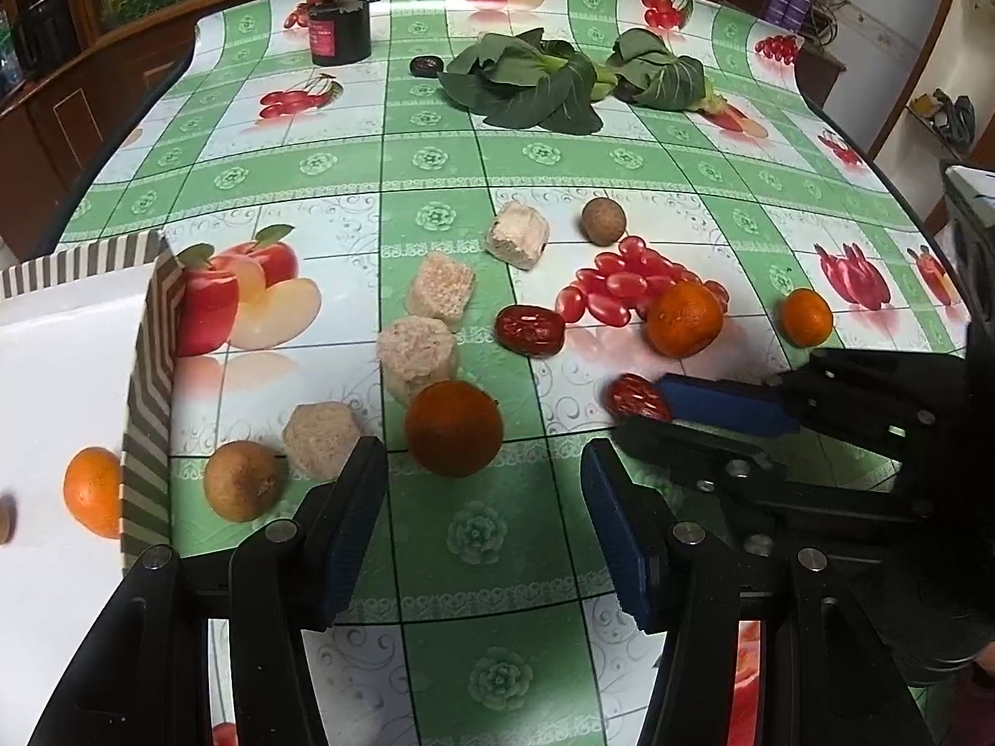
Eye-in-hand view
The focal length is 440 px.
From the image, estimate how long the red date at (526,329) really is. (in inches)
1.1 inches
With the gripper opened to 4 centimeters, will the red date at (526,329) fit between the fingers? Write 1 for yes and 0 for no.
1
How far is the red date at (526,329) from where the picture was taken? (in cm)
16.5 centimeters
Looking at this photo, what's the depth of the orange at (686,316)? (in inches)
6.3 inches
